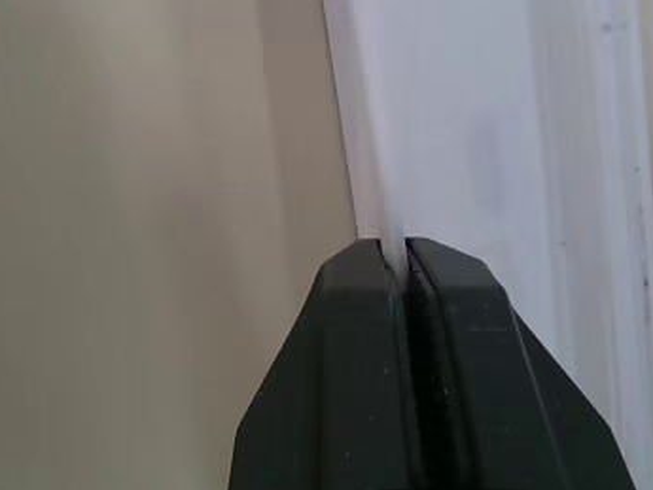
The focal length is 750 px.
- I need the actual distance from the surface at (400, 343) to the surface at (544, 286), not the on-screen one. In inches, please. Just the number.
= 3.6
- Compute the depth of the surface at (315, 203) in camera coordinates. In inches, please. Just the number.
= 7.5
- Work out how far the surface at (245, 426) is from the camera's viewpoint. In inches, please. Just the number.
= 2.6
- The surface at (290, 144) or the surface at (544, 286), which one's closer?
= surface at (544, 286)
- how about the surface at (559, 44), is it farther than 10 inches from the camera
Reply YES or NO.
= NO
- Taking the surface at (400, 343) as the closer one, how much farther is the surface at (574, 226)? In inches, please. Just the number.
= 3.6
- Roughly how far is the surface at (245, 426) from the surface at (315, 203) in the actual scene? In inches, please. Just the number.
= 5.0
